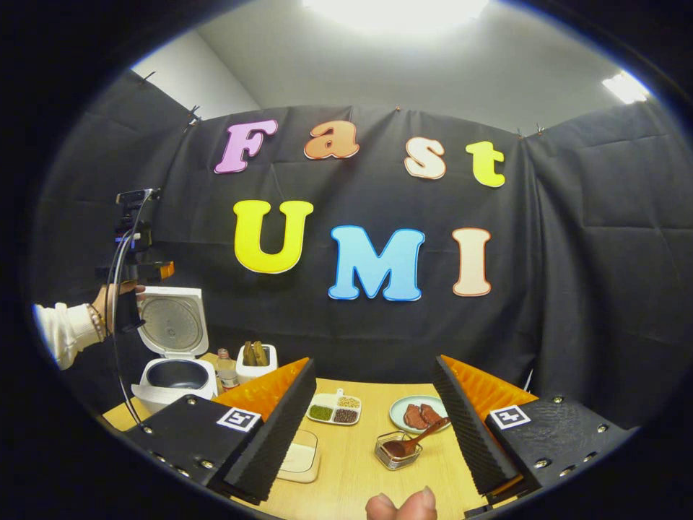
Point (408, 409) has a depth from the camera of 570 mm.
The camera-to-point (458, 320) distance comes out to 758 mm.
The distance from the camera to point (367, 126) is 834 mm.
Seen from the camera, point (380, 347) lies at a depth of 783 mm.
